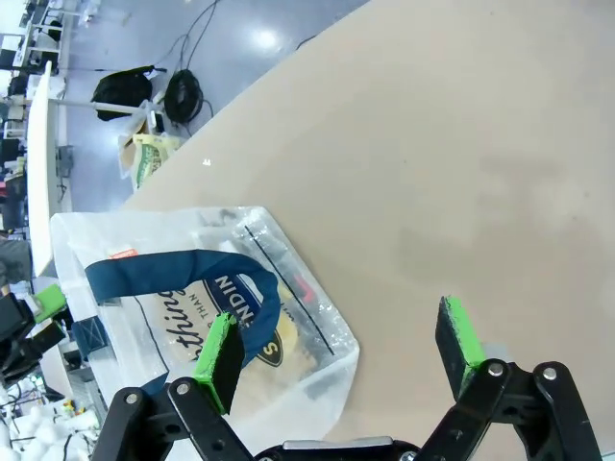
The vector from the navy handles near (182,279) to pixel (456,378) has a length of 274 mm.
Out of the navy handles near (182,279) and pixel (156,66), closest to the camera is the navy handles near (182,279).
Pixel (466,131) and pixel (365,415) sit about 362 mm from each other.
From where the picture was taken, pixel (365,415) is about 411 mm away.
